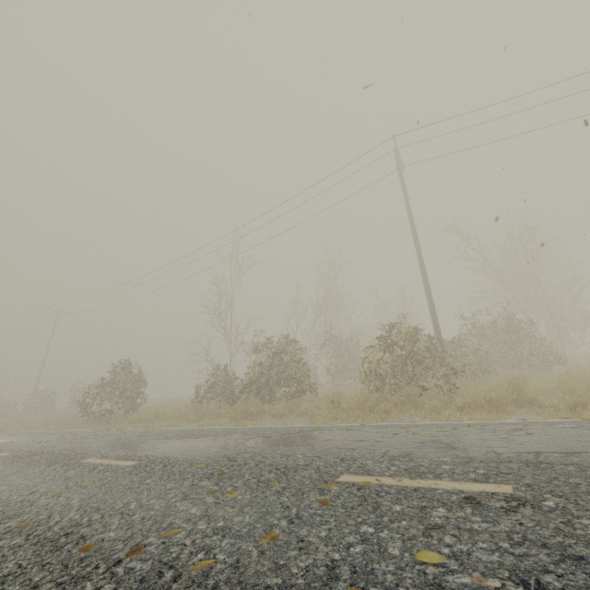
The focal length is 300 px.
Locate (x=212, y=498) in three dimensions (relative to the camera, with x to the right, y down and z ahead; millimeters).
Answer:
(-817, 2013, 2922)

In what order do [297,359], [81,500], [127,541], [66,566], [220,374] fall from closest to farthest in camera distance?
1. [66,566]
2. [127,541]
3. [81,500]
4. [297,359]
5. [220,374]

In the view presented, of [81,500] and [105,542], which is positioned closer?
[105,542]

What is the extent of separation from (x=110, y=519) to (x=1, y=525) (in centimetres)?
123

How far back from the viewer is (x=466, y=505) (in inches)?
87.0

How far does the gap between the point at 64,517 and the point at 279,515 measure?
223 centimetres

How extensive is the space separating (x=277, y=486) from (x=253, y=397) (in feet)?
29.7

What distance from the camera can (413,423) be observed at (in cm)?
598

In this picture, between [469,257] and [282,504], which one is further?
[469,257]

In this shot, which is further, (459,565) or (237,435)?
(237,435)

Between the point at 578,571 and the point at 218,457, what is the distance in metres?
4.12

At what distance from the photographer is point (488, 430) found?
4.58m

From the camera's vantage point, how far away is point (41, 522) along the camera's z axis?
2854 millimetres

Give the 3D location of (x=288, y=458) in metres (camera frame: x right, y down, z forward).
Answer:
(-0.09, 2.23, 4.01)

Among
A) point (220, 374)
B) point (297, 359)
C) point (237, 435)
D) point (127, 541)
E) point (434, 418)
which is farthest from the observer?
point (220, 374)

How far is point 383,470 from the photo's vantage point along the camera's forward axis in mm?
3133

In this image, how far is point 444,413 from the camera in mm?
6758

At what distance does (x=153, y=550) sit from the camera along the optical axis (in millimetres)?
2113

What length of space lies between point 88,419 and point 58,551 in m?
16.9

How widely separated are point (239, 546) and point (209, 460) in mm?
2595

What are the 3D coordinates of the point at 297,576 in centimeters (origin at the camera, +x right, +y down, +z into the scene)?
(1, 159, 167)

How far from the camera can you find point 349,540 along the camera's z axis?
1944 mm

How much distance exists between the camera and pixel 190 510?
2.71 m
